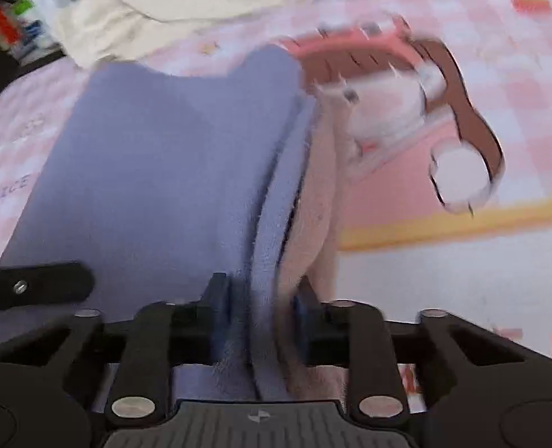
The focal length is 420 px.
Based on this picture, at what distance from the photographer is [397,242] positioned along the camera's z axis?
0.203 m

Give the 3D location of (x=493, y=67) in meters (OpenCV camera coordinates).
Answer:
(0.151, -0.103, 0.246)

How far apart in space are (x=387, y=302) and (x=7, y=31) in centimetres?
69.5

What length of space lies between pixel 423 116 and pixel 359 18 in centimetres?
14.3

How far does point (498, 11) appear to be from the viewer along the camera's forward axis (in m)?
0.277

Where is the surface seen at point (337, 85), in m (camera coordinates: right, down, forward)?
(0.044, -0.098, 0.286)

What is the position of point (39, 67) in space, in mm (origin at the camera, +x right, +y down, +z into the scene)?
(-378, -244, 561)

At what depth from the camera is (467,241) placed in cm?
18.9

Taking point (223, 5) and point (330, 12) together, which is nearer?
point (330, 12)

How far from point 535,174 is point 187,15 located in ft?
1.238

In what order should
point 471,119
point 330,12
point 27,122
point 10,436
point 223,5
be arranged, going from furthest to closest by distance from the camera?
1. point 27,122
2. point 223,5
3. point 330,12
4. point 471,119
5. point 10,436

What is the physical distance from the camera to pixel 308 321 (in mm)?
100

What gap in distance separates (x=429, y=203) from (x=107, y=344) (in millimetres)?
174

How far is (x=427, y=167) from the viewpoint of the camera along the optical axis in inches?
8.70

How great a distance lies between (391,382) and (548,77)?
25.7 centimetres

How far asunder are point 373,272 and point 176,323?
0.412 ft

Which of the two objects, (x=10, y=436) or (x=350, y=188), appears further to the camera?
(x=350, y=188)

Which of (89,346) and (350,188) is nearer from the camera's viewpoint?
(89,346)

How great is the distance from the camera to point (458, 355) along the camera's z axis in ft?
0.235

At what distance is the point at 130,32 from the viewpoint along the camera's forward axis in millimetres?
432

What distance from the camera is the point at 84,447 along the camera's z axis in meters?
0.047

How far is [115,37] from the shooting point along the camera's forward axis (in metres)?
0.437

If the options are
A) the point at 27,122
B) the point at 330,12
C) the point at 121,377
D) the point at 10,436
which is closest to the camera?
the point at 10,436
